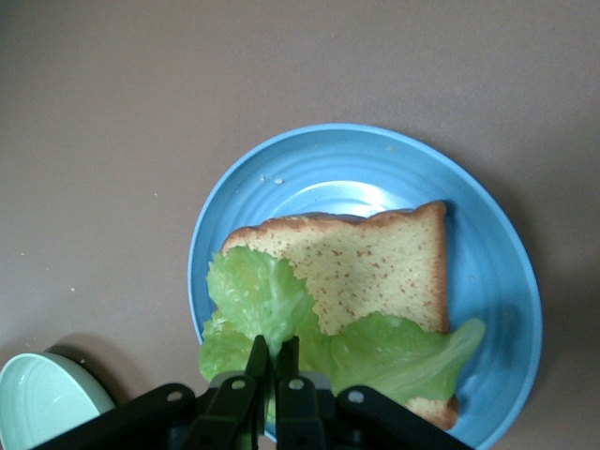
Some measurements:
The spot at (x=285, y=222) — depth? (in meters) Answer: 0.210 meters
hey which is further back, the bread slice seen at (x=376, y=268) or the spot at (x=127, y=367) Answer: the spot at (x=127, y=367)
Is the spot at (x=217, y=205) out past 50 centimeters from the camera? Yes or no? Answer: no
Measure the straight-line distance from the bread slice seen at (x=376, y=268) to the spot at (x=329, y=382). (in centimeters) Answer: 7.8 centimeters
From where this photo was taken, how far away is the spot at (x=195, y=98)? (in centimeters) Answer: 25.4 centimeters
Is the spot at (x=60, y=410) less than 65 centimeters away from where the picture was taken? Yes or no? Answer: yes
